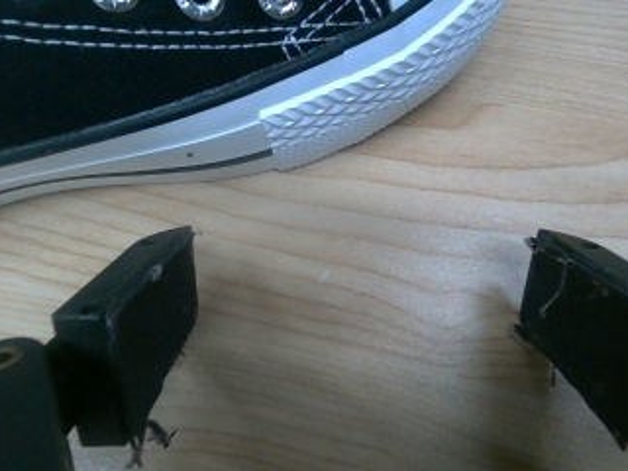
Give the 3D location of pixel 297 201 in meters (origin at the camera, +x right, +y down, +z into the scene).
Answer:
(-0.005, -0.010, 0.118)

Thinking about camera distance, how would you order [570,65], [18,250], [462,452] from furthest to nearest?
[570,65]
[18,250]
[462,452]

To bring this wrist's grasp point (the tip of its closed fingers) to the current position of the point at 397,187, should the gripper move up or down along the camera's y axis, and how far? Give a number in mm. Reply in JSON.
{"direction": "up", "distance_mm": 20}

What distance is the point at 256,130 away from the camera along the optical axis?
0.325ft

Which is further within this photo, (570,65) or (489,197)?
(570,65)

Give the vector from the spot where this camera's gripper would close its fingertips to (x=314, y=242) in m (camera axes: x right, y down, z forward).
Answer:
(-0.009, -0.005, 0.000)

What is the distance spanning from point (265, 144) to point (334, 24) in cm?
3.1

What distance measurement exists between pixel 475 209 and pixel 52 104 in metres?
0.105

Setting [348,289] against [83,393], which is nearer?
[83,393]

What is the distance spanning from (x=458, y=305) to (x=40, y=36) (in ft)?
0.355

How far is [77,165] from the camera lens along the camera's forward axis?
0.322ft

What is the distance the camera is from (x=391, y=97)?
4.09 inches

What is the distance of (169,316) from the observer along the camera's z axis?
78 millimetres

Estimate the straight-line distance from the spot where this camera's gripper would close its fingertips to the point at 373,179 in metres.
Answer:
0.025

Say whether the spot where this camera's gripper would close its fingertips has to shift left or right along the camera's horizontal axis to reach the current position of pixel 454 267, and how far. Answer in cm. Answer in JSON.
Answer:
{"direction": "right", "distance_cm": 2.6}

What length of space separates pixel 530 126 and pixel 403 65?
5.8cm

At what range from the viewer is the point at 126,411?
0.206 ft

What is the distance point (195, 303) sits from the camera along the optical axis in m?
0.102

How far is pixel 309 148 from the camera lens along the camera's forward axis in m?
0.111

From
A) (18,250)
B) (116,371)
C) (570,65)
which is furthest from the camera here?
(570,65)

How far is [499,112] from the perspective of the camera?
0.438ft

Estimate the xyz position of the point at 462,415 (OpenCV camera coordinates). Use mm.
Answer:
(33, 39, 93)

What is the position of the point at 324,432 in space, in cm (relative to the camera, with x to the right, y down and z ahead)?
(0.2, 4.2, 9.1)

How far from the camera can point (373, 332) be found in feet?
0.333

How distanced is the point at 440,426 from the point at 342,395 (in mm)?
22

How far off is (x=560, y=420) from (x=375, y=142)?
85 millimetres

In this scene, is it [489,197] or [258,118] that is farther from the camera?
[489,197]
